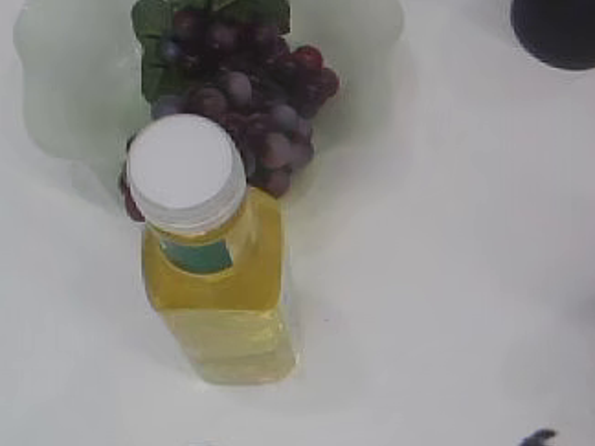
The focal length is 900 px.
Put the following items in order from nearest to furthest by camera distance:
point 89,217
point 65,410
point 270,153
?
point 270,153 → point 65,410 → point 89,217

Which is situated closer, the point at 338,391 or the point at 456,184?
the point at 338,391

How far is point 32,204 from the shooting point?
54.7 centimetres

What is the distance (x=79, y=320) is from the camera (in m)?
0.52

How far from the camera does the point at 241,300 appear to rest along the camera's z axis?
0.38 metres

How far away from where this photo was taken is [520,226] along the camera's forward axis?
1.704 ft

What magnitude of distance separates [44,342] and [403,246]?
208 millimetres

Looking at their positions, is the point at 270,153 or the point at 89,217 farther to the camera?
the point at 89,217

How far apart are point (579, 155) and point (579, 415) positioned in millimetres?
158

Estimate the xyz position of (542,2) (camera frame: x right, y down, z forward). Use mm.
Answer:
(142, -128, 526)

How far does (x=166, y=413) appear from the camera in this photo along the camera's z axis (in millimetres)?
489

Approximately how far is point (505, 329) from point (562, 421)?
0.06 metres

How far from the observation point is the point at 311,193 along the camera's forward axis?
21.18 inches

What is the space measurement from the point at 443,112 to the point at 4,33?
283 millimetres

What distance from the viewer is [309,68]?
1.701 feet

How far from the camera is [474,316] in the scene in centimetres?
49.9

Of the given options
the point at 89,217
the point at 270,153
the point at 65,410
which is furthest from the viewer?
the point at 89,217

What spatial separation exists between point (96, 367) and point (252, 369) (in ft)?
0.32

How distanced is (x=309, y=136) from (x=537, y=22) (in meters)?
0.16

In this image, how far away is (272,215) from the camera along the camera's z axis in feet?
1.29

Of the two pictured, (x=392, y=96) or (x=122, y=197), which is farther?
(x=392, y=96)

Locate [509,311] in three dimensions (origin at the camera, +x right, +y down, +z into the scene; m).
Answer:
(0.119, 0.049, 0.498)

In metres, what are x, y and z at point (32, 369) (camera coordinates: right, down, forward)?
(-0.146, 0.081, 0.505)
